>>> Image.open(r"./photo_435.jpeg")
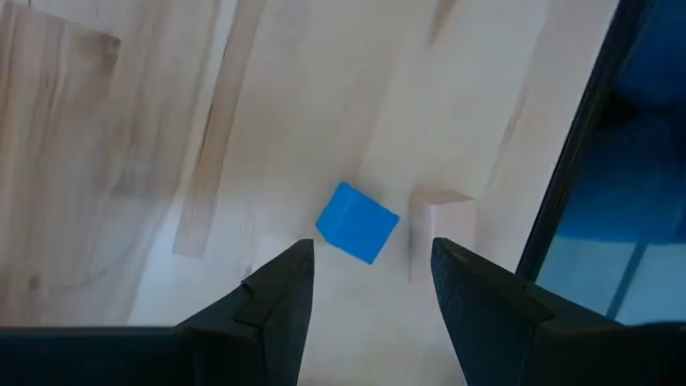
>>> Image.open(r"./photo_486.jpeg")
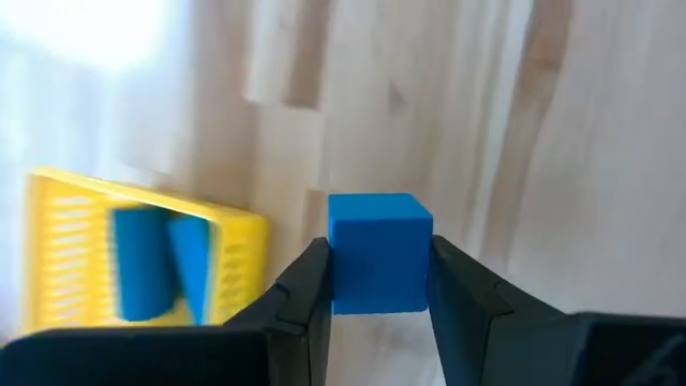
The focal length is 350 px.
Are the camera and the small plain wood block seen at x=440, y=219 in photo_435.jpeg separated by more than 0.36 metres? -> no
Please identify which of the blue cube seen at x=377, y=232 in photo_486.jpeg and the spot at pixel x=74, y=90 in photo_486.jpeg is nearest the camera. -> the blue cube seen at x=377, y=232 in photo_486.jpeg
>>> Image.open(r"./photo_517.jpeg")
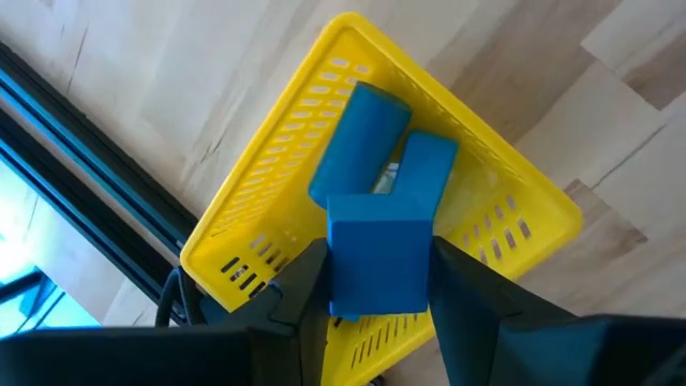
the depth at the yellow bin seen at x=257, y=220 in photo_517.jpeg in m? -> about 0.223 metres
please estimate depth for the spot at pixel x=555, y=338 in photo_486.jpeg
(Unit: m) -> about 0.048 metres
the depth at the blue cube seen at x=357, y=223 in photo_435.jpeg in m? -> about 0.176 metres
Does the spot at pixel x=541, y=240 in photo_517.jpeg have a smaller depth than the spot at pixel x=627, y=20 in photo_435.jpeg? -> yes
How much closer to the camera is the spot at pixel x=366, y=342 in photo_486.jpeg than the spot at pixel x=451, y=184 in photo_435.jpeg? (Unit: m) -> 0.046 metres
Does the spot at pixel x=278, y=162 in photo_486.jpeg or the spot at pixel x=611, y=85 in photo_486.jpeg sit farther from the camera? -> the spot at pixel x=278, y=162 in photo_486.jpeg
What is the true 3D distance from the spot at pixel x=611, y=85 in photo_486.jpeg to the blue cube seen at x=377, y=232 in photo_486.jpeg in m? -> about 0.119 metres
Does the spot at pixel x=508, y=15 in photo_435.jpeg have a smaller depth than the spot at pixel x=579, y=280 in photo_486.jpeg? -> no
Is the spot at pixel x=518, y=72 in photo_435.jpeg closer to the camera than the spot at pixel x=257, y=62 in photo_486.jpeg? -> no
